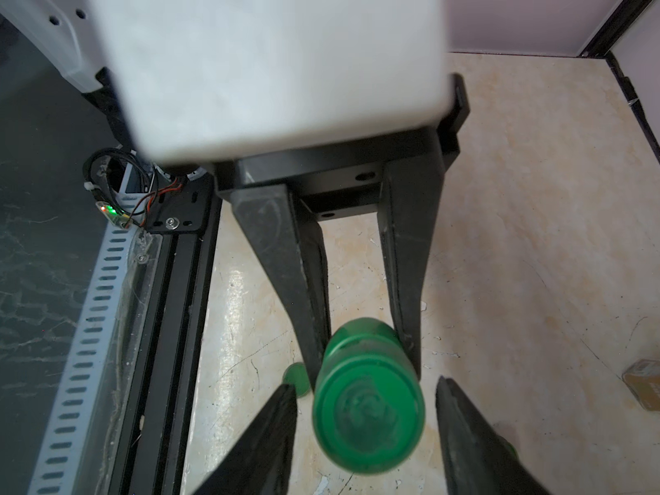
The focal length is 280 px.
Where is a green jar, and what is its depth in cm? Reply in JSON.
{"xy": [367, 418], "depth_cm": 8.0}
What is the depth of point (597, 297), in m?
0.38
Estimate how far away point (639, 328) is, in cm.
36.4
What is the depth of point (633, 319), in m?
0.37
